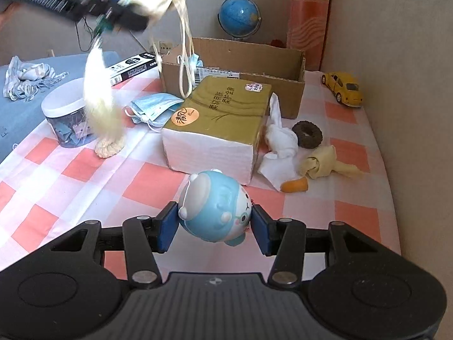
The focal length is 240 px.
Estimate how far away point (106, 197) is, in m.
0.24
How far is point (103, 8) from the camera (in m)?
0.13
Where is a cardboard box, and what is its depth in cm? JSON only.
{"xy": [259, 63], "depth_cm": 42.3}
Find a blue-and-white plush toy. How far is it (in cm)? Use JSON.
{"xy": [215, 205], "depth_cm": 12.3}
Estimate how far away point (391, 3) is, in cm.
24.4
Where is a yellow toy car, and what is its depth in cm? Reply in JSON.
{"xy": [341, 83], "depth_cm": 37.6}
